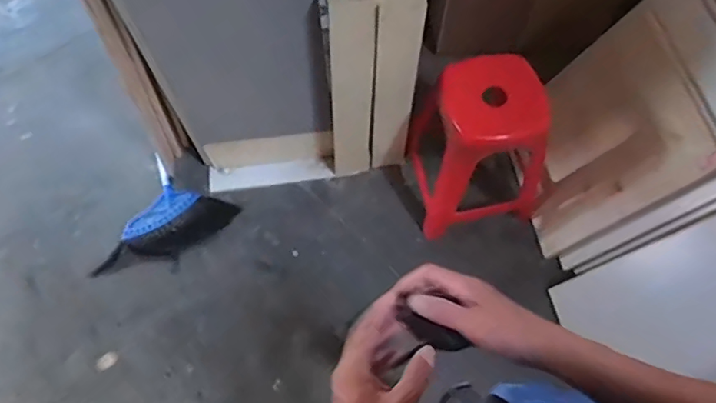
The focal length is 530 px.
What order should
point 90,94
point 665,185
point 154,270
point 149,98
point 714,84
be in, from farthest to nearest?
point 90,94 → point 154,270 → point 149,98 → point 665,185 → point 714,84

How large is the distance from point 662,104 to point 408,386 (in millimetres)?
1092

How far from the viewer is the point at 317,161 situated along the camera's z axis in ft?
5.33

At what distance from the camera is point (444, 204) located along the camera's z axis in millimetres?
1538

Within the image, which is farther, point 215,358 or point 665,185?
point 215,358

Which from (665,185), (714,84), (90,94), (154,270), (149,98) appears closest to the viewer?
(714,84)

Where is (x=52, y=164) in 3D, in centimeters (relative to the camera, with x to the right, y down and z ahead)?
(-96.9, -11.7, 171.8)

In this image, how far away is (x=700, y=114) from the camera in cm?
115.6

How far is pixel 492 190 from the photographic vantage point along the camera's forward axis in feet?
5.24

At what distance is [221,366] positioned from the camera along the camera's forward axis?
55.90 inches

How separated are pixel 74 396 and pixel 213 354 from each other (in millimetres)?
379

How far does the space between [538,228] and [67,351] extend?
53.65 inches

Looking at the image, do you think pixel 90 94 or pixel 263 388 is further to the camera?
pixel 90 94

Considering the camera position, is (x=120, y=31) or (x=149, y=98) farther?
(x=149, y=98)

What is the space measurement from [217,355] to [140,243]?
41.7cm

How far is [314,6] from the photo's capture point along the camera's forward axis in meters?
1.10

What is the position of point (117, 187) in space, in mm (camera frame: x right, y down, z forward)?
(-758, -45, 1703)

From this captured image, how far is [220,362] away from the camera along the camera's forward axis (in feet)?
4.66

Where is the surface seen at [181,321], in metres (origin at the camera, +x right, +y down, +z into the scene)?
(-0.470, 0.320, 1.437)

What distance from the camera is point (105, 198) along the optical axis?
1.70m

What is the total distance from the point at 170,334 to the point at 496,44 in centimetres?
136.8

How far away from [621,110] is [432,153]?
516mm

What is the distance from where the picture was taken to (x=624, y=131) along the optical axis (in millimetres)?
1268
